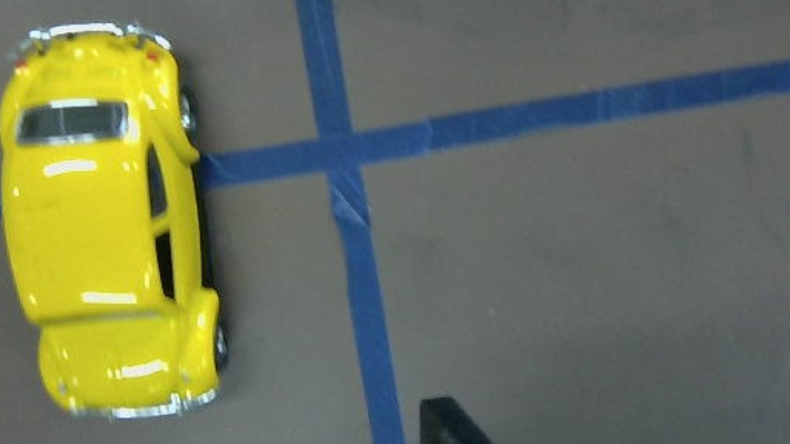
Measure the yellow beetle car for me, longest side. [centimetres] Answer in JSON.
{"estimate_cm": 10.7}
